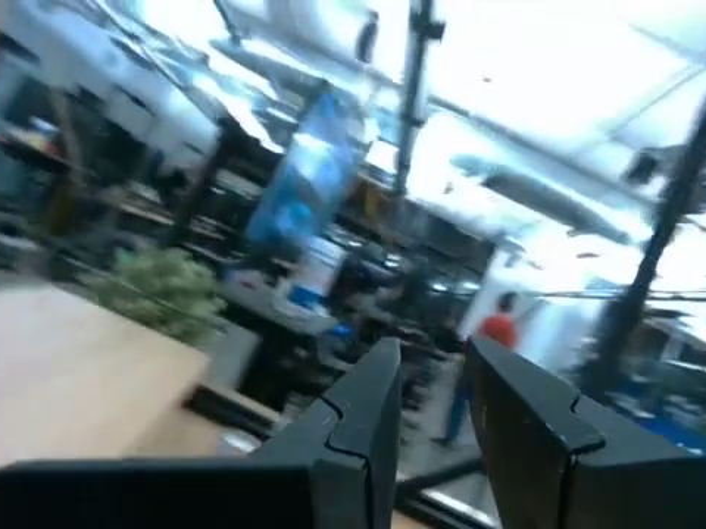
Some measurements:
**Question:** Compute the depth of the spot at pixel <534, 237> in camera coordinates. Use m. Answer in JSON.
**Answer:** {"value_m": 4.46}

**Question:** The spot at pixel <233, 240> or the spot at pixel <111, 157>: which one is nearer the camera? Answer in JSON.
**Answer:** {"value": "spot at pixel <233, 240>"}

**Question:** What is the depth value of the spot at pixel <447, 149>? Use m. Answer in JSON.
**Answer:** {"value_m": 4.04}

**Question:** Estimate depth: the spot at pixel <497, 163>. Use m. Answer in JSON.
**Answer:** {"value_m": 4.00}

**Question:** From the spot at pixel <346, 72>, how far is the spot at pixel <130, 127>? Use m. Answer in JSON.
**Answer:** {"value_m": 2.07}

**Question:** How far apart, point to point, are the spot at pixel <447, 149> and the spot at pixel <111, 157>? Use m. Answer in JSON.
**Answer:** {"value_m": 3.02}

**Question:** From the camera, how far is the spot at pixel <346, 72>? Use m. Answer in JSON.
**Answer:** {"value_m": 3.88}

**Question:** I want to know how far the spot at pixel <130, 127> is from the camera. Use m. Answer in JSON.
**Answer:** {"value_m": 4.45}

